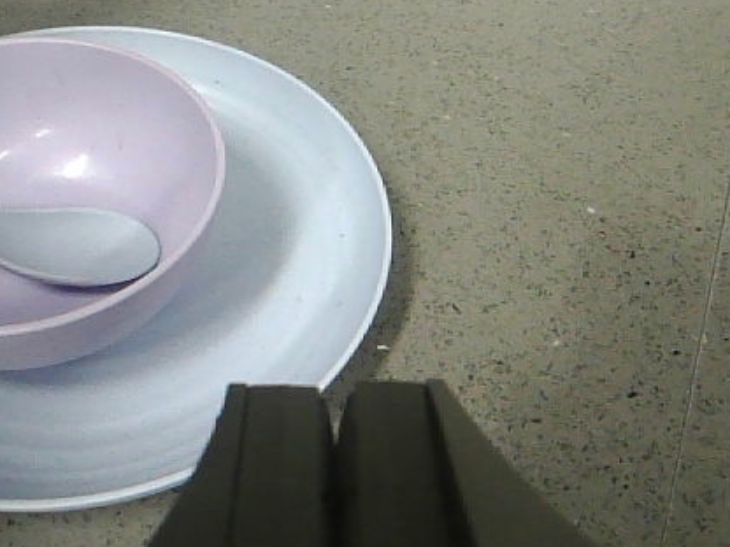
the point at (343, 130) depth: 35.4 cm
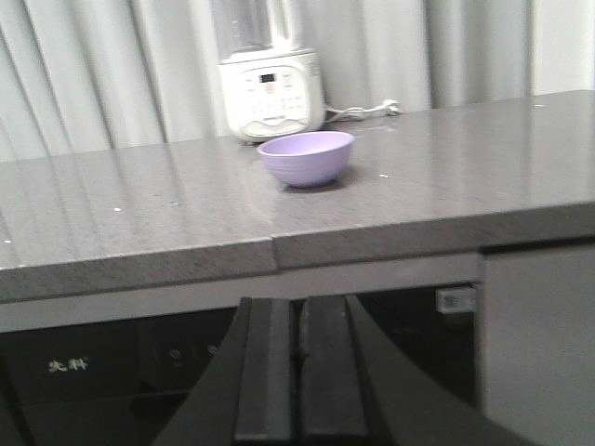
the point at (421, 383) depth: 8.0 cm
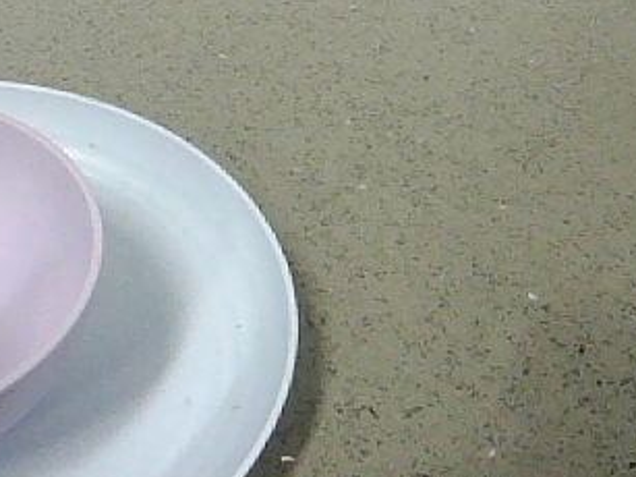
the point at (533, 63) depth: 50.1 cm
